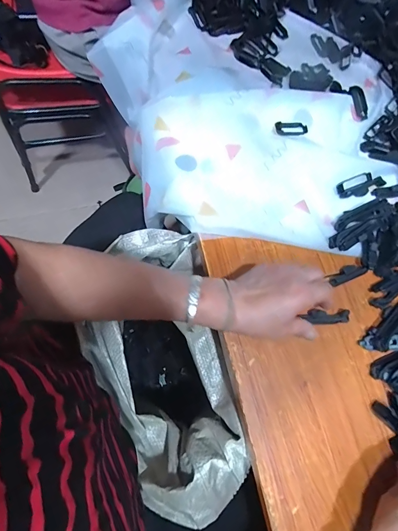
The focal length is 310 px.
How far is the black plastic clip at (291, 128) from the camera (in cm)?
48.1
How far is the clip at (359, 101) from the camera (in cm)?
50.6
